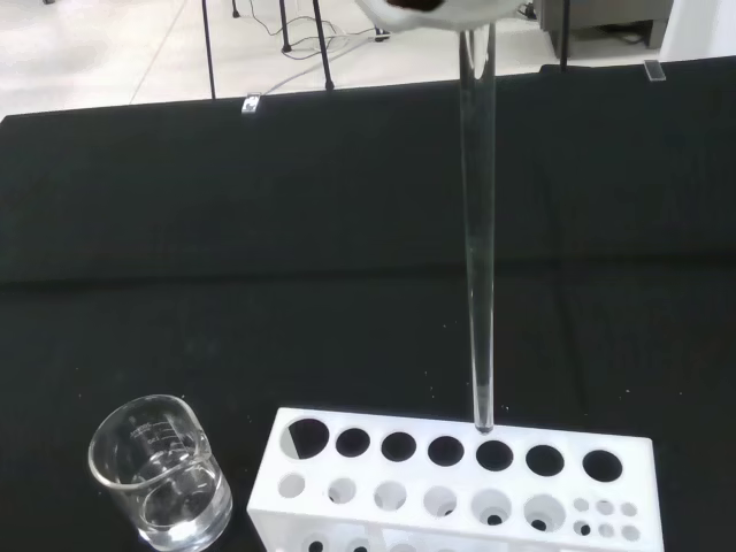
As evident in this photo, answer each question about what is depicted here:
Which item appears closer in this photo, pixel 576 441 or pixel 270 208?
pixel 576 441

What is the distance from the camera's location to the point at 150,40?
3.029 meters

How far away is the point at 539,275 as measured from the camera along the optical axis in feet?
2.119

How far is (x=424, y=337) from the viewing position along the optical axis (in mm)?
607

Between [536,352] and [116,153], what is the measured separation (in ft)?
1.870

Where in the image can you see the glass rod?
[478,229]

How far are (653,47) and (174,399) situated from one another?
8.167 feet

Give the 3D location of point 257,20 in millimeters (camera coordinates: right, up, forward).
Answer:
(-494, 1113, 3057)

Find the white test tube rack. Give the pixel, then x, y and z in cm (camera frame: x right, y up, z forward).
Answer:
(460, 478), at (5.2, -11.8, 41.1)

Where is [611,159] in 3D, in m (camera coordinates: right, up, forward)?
(0.257, 0.127, 0.758)

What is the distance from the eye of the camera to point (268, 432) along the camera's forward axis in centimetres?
55.3

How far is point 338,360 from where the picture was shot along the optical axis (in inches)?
23.53

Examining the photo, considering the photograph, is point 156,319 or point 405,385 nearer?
point 405,385

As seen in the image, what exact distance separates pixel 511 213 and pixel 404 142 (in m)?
0.178

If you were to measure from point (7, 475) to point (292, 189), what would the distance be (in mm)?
392

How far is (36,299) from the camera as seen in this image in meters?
0.690

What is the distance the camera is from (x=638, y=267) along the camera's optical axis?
64.1 cm

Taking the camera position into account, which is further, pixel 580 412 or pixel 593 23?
pixel 593 23

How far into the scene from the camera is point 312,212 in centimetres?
74.6
